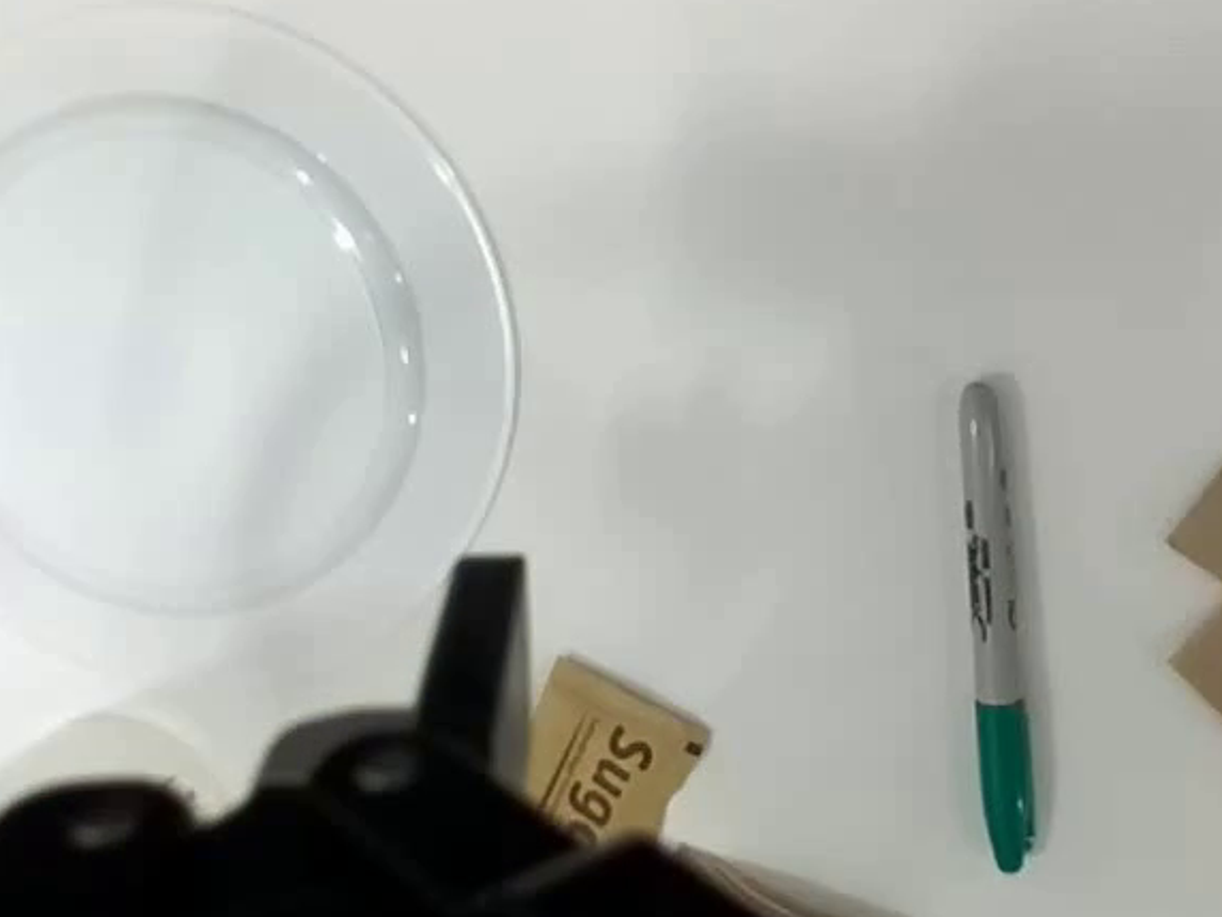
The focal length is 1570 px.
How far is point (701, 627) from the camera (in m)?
0.435
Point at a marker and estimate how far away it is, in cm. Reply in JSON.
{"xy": [985, 449], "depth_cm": 41.4}
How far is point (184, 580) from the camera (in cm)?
44.3
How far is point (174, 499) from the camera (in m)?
0.438
